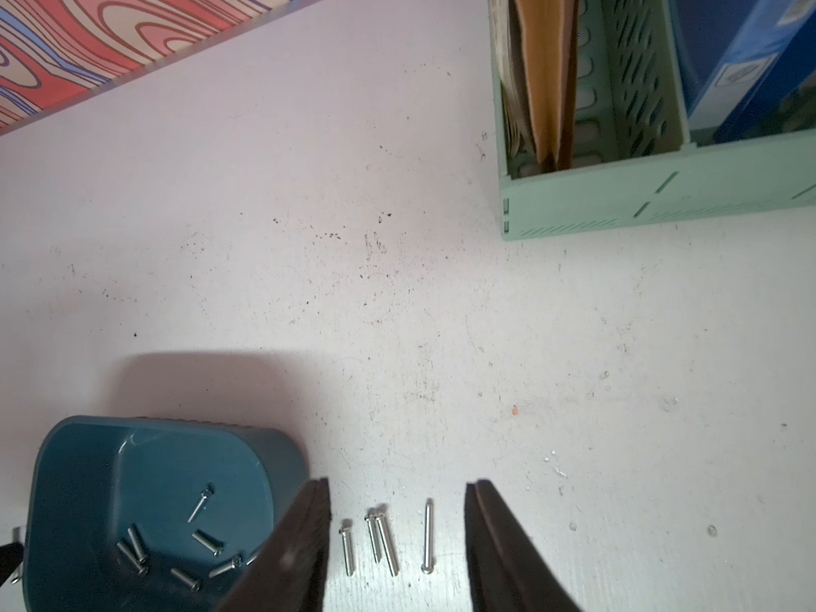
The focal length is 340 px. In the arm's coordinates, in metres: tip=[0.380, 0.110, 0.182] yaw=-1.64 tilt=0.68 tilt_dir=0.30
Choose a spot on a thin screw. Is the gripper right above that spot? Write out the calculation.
Thin screw: pixel (177, 572)
Spot straight below the gripper: (471, 415)
Error right in the picture ≈ -0.263 m
Error up in the picture ≈ -0.138 m
Picture right, in the arm's axes = (cos(yaw), sin(yaw)) = (cos(-1.64), sin(-1.64)) = (-0.069, -0.998)
Picture up, in the arm's axes = (-sin(yaw), cos(yaw)) = (0.998, -0.069)
Move = error right × picture right + error up × picture up = -0.263 × (-0.069, -0.998) + (-0.138) × (0.998, -0.069) = (-0.120, 0.272) m
New position = tip + move = (0.380, 0.110) + (-0.120, 0.272) = (0.260, 0.382) m
Length of the move = √((-0.120)² + 0.272²) = 0.297 m
Lined up (within 0.02 m)? 0.297 ≥ 0.02, so no
